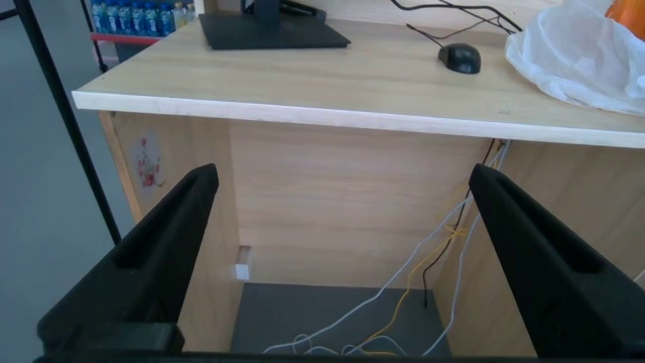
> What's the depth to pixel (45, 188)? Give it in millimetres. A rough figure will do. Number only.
1497
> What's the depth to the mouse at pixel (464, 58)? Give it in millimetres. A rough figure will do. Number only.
489
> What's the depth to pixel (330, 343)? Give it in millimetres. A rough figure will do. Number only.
1126
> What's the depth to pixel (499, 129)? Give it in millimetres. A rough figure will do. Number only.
346
